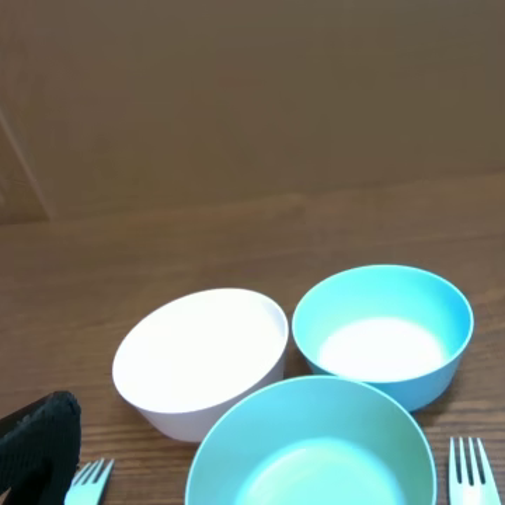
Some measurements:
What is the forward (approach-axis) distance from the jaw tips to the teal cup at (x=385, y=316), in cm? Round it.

24 centimeters

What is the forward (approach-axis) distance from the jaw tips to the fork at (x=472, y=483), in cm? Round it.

9 centimeters

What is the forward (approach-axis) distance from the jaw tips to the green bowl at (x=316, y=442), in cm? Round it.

12 centimeters

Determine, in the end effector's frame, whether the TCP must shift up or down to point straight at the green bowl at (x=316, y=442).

down

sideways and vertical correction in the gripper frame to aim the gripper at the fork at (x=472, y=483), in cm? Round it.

9 centimeters to the right and 15 centimeters down

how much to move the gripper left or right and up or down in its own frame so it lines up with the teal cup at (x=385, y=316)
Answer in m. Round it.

0.06 meters to the right and 0.14 meters down

